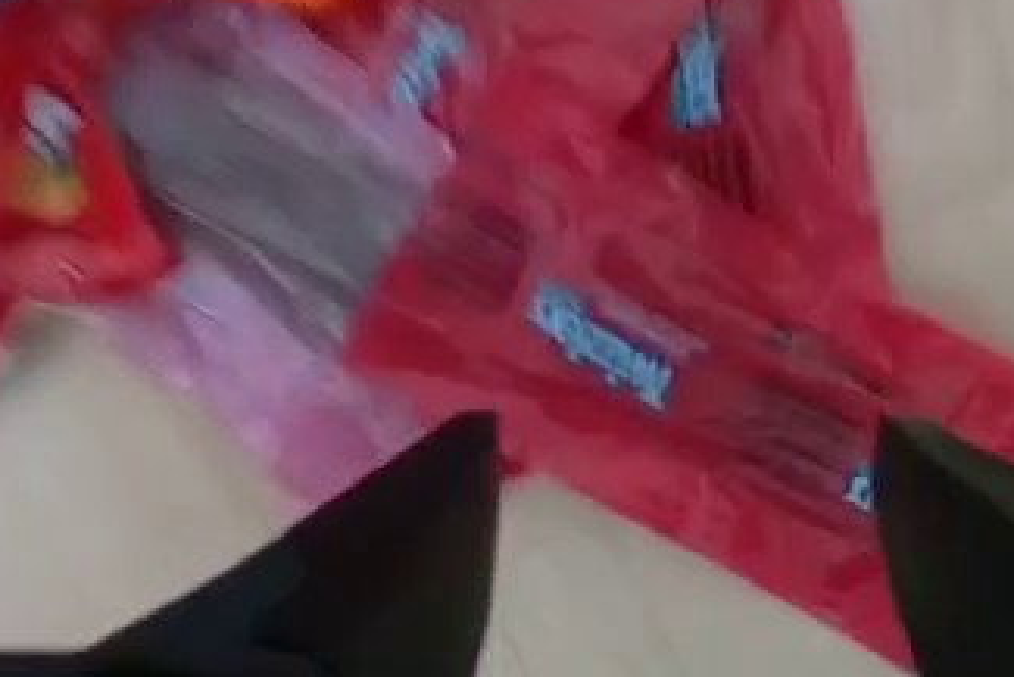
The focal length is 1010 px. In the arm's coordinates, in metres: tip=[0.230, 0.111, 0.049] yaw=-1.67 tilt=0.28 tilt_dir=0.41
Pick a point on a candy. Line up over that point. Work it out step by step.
Candy: pixel (625, 341)
Where the gripper would land: (712, 357)
Gap right in the picture ≈ -0.013 m
Gap up in the picture ≈ 0.002 m
Picture right, in the arm's axes = (cos(yaw), sin(yaw)) = (cos(-1.67), sin(-1.67)) = (-0.099, -0.995)
Picture up, in the arm's axes = (-sin(yaw), cos(yaw)) = (0.995, -0.099)
Move = gap right × picture right + gap up × picture up = -0.013 × (-0.099, -0.995) + 0.002 × (0.995, -0.099) = (0.003, 0.013) m
New position = tip + move = (0.230, 0.111) + (0.003, 0.013) = (0.233, 0.124) m
Length of the move = √(0.003² + 0.013²) = 0.013 m
Already lined up (within 0.02 m)? 0.013 < 0.02, so yes
